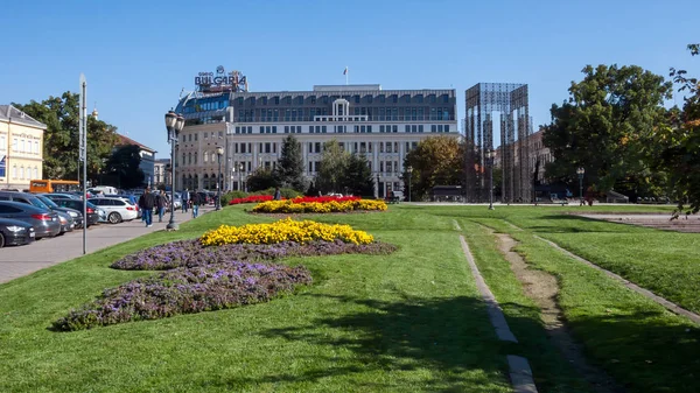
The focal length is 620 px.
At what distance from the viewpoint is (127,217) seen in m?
35.5

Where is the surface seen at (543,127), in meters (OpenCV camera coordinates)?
(22.16, -7.90, 71.69)

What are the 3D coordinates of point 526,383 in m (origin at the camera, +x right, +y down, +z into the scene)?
(1.59, 1.68, 5.62)

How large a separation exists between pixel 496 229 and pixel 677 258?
13085mm

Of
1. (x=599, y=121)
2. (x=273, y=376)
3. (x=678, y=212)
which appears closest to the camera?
(x=273, y=376)

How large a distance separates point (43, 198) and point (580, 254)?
2501 centimetres

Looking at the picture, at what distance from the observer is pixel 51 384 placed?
5258 millimetres

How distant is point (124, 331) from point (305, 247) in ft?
23.1

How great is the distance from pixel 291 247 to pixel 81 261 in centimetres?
487

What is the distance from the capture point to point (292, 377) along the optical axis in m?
5.39

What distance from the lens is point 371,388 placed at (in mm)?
5188

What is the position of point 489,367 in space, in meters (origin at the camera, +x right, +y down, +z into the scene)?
(1.33, 1.64, 5.98)

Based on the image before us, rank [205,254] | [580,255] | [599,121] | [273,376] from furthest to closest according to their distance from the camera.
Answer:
[599,121] > [580,255] > [205,254] > [273,376]

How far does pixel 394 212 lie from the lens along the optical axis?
32.6 meters

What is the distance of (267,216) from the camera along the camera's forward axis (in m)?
30.2

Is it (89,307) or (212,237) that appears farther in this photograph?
(212,237)

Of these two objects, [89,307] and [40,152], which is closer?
[89,307]

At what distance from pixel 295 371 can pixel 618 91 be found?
223 ft

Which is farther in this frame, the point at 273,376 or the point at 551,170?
the point at 551,170

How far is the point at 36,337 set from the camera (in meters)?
7.17

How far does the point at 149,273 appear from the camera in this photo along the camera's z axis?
1170 cm

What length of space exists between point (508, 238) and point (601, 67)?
51433 millimetres

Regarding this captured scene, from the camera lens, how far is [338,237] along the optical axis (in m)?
15.6
